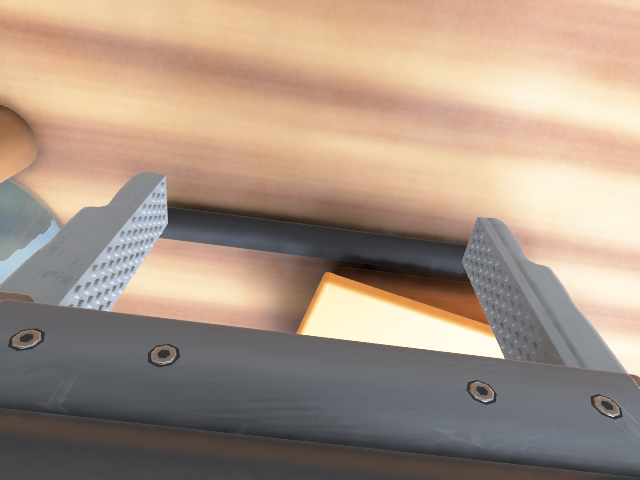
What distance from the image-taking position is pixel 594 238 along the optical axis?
0.752ft

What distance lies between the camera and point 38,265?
103mm

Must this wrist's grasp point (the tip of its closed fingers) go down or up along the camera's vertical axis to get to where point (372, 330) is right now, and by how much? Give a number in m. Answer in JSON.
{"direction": "down", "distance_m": 0.047}

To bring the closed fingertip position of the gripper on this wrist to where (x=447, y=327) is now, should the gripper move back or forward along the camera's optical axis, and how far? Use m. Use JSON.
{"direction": "forward", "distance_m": 0.029}

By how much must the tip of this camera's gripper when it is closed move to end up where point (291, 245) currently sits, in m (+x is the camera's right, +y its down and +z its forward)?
(-0.014, 0.010, 0.055)

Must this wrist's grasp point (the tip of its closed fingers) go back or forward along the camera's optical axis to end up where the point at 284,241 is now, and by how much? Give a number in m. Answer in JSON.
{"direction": "forward", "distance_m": 0.053}

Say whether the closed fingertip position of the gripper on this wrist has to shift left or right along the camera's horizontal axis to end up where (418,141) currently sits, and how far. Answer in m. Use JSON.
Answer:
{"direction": "right", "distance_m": 0.045}

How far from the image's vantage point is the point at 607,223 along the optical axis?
0.225m

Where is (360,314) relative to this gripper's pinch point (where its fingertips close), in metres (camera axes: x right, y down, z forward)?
(0.017, 0.039, 0.027)

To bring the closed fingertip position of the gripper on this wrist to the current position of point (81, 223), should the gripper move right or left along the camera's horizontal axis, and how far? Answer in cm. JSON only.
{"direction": "left", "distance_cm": 6.4}

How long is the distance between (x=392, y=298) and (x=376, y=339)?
0.022 meters

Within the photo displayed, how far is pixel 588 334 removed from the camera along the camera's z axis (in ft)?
0.358

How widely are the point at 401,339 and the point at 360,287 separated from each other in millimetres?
32

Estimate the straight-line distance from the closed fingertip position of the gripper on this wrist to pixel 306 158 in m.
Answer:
0.058

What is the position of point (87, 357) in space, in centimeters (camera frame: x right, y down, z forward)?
(-3.5, 1.8, 6.7)

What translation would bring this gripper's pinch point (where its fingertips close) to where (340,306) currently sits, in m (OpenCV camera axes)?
(0.008, 0.035, 0.025)

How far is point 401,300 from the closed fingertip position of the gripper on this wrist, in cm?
5.5

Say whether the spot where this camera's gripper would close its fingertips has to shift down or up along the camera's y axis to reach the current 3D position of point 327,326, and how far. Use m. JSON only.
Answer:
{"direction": "down", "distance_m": 0.045}

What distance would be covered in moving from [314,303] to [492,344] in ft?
0.265

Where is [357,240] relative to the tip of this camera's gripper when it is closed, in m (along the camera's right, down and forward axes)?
(0.018, 0.008, 0.055)
